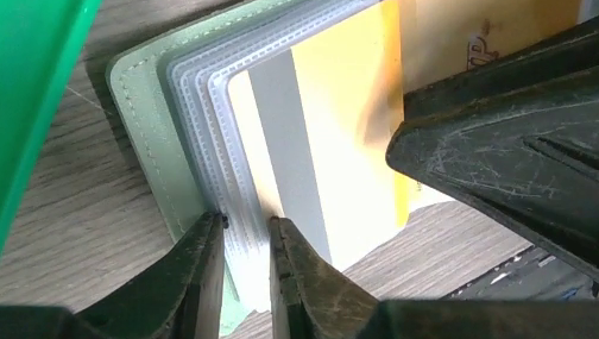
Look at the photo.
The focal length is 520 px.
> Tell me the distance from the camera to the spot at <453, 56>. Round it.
Approximately 16 centimeters.
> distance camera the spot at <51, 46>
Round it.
Approximately 8 centimeters.
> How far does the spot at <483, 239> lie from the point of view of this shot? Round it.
Approximately 25 centimeters.
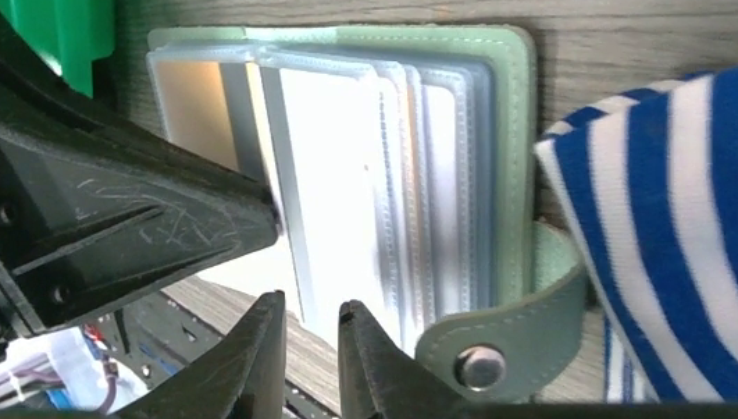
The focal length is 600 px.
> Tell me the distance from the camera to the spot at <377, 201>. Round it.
Approximately 15 centimeters.
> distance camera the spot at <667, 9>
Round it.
Approximately 10 centimeters.
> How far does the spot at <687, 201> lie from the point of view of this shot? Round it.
Approximately 8 centimeters.
